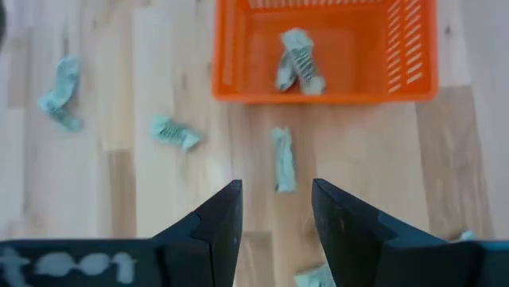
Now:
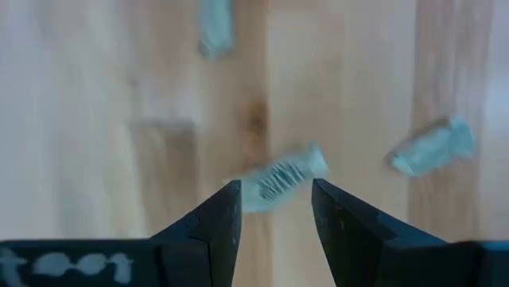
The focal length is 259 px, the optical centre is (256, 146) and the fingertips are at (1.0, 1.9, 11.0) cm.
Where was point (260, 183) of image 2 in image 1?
[318, 279]
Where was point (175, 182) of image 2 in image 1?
[258, 272]
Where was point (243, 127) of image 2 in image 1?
[303, 240]
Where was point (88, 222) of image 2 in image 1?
out of view
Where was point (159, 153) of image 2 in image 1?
[248, 253]
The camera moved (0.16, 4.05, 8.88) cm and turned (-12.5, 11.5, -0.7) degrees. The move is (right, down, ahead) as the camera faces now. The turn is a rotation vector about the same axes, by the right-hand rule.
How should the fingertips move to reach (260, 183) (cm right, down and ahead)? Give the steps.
In image 1: (318, 279)
Lens distortion: small, but there's too little parallax to triangulate reliably
Depth by eye ≈ 15.6 cm
Right of the camera = (x − centre x) × depth ÷ focal length = (260 − 256) × 15.6 ÷ 259 = 0.2 cm
Down from the camera = (y − centre y) × depth ÷ focal length = (183 − 146) × 15.6 ÷ 259 = 2.2 cm
From the fingertips = (right, down, depth) − fingertips = (0.2, 2.2, 15.6) − (1.0, 1.9, 11.0) = (-0.8, 0.3, 4.6) cm
If I closed now, would that point be between the fingertips? no
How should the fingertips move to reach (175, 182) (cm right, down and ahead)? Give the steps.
In image 1: (258, 272)
Lens distortion: small
With the camera's turn undone = (258, 272) rotated by (12.5, -11.5, 0.7) degrees = (206, 209)
Parallax in x = 206 − 175 = 31 px
Pixels from centre = 206 − 256 = -50 px
Depth = (focal length × move right − pixels from centre × move ahead) ÷ parallax = (259 × 0.16 − (-50) × 8.88) ÷ 31 = (41.44 − (-444)) ÷ 31 = 485.44 ÷ 31 = 15.7 cm
Right of the camera = (x − centre x) × depth ÷ focal length = (175 − 256) × 15.7 ÷ 259 = -4.9 cm
Down from the camera = (y − centre y) × depth ÷ focal length = (182 − 146) × 15.7 ÷ 259 = 2.2 cm
From the fingertips = (right, down, depth) − fingertips = (-4.9, 2.2, 15.7) − (1.0, 1.9, 11.0) = (-5.9, 0.3, 4.7) cm
If I closed now, would that point be between the fingertips? no
